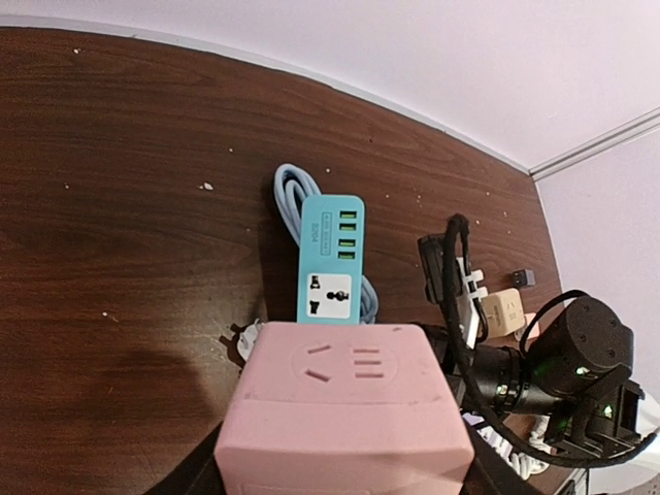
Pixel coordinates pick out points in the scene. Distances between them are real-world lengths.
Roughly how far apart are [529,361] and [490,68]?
421 millimetres

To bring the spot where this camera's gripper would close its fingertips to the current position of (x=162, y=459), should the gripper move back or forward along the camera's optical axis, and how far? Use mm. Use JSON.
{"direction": "back", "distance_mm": 28}

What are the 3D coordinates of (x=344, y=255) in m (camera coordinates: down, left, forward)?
(-0.002, -0.005, 0.266)

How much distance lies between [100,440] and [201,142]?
271mm

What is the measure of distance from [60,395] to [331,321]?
22.0 cm

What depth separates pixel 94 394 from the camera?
0.197m

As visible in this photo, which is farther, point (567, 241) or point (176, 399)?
point (567, 241)

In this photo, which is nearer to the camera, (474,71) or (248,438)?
(248,438)

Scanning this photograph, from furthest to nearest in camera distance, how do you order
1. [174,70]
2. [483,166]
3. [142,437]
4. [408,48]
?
[483,166] → [408,48] → [174,70] → [142,437]

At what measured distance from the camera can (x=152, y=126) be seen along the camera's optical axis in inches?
10.82

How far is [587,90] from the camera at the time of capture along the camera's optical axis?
18.45 inches

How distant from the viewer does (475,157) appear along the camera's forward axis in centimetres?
59.0

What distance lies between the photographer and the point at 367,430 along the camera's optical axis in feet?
0.233

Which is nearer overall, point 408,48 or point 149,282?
point 149,282

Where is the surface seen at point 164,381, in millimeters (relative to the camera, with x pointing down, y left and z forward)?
(94, 133, 230)

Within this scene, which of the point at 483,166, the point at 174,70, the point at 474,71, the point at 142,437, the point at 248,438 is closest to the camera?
the point at 248,438

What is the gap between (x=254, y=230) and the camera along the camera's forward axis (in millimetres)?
309

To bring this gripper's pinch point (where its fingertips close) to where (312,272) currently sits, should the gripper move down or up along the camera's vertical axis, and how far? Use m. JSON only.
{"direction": "up", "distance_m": 0.041}

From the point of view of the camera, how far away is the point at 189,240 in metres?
0.272

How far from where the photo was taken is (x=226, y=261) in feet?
0.940

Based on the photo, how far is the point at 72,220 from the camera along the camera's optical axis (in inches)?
8.60

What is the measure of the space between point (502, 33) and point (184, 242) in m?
0.465

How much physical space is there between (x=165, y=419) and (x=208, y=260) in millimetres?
134

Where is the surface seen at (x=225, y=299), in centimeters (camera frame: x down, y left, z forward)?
(3.5, 9.4, 27.6)

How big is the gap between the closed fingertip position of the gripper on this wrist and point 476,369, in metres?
0.186

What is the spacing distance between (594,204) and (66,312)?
94.4 cm

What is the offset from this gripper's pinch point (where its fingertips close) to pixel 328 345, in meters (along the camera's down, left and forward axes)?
(-0.025, 0.004, 0.013)
